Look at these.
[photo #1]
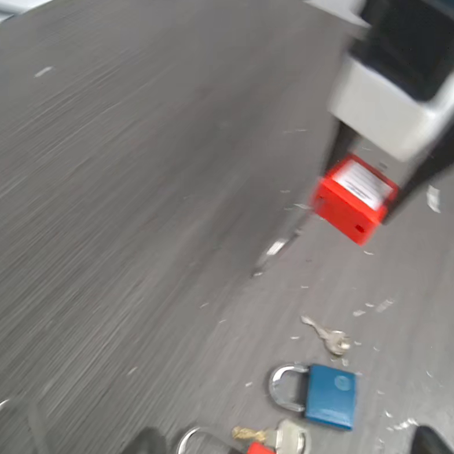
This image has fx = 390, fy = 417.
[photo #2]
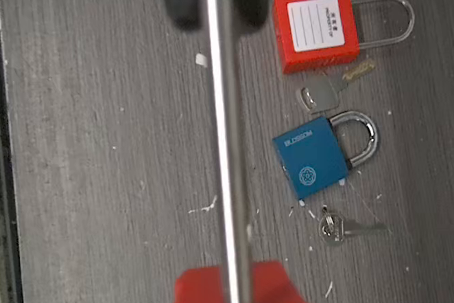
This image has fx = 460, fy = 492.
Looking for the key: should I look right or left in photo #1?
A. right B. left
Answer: A
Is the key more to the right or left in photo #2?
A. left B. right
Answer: B
